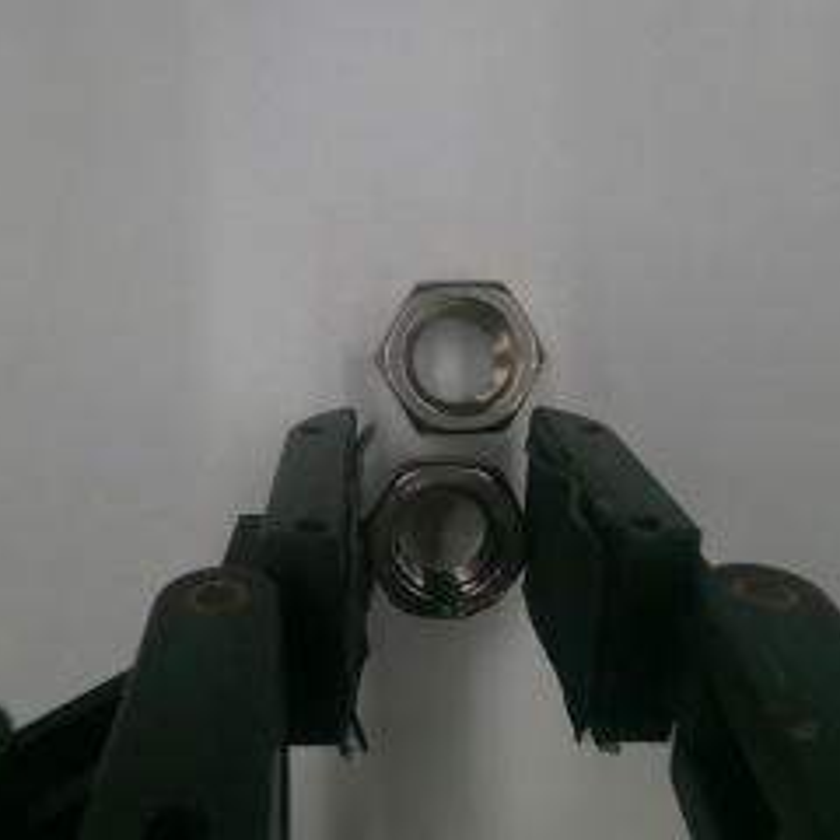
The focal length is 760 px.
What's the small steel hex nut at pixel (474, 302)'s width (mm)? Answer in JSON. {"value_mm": 21}
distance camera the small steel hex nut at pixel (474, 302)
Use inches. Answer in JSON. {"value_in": 3.9}
